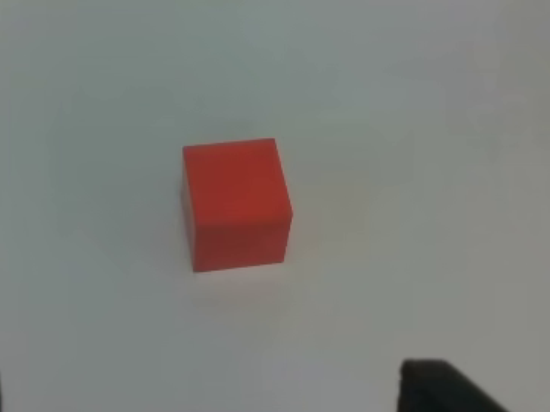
[request] How wide is the red block near <236, 201>, for grasping purposes? Round it.
[reply] 4 cm
